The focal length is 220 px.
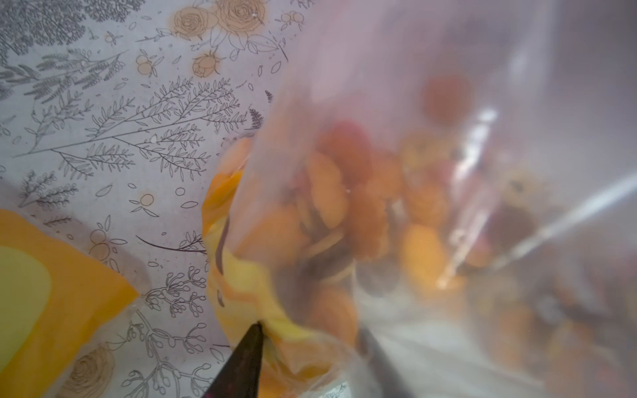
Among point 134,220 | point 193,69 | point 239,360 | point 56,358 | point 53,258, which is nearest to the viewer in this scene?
point 239,360

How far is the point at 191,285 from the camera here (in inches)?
5.70

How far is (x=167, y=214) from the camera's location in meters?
0.151

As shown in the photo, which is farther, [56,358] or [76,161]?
[76,161]

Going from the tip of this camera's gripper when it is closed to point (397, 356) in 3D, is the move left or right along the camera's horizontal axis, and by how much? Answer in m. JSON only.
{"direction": "right", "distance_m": 0.054}

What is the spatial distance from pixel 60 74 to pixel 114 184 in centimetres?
9.3

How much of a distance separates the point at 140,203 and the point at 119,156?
0.036m

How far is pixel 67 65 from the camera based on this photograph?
166mm

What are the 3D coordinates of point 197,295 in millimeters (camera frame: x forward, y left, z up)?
(144, 73, -54)

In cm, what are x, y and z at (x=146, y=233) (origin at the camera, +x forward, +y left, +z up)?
(14.8, 10.9, -1.7)

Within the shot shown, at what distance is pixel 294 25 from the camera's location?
18.5 centimetres

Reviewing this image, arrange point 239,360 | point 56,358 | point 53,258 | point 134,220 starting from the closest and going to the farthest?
point 239,360 → point 56,358 → point 53,258 → point 134,220

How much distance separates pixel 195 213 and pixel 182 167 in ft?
0.106

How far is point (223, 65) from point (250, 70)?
0.070 feet

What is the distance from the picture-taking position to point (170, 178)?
0.511 feet

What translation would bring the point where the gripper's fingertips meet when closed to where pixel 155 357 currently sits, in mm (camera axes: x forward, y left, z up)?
(41, 95, -36)

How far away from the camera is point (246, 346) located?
0.259ft

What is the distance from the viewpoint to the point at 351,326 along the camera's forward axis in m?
0.113

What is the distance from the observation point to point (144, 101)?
16.5 cm

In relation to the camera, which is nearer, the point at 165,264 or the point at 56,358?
the point at 56,358

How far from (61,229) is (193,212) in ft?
0.275

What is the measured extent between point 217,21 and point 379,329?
0.808 feet

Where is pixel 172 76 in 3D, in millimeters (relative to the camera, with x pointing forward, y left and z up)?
(169, 105, 93)

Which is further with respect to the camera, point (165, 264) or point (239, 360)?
point (165, 264)

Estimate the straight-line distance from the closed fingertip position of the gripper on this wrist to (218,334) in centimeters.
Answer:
7.8

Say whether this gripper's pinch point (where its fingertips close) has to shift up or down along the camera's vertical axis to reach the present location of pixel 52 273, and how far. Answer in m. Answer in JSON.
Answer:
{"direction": "up", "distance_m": 0.018}

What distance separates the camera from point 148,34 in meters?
0.175
